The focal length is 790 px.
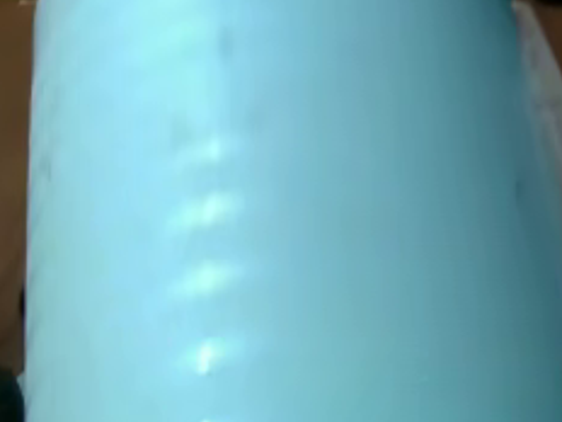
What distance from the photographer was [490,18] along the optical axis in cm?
10.3

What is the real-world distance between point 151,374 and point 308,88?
0.113 feet

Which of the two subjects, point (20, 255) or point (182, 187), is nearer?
point (182, 187)

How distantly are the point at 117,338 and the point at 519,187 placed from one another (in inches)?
1.88

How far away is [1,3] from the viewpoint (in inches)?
37.47

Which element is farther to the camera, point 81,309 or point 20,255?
point 20,255

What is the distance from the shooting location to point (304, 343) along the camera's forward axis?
7.6 cm

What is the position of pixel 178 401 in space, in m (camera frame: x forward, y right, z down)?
(0.077, -0.009, 0.018)

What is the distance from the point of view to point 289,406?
0.07 m

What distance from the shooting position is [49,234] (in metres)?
0.10

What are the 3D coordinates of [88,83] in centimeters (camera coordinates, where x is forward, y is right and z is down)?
(10.1, -2.3, -1.6)

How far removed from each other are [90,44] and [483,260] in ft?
0.18

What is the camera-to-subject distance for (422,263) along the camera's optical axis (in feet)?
0.26

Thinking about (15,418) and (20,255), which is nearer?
(15,418)

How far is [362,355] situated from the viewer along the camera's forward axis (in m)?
0.07

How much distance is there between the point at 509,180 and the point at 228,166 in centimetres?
3.3

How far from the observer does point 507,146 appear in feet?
0.30

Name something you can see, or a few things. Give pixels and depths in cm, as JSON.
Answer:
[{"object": "cup", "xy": [304, 202], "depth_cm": 8.3}]
